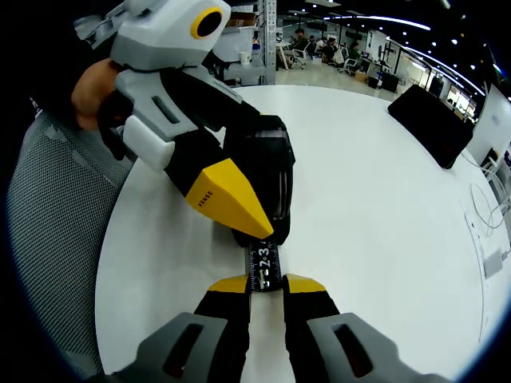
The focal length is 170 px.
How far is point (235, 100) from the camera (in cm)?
13.2
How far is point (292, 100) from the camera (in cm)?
31.5
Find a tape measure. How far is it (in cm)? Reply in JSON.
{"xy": [265, 275], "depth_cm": 11.3}
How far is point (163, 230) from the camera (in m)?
0.149
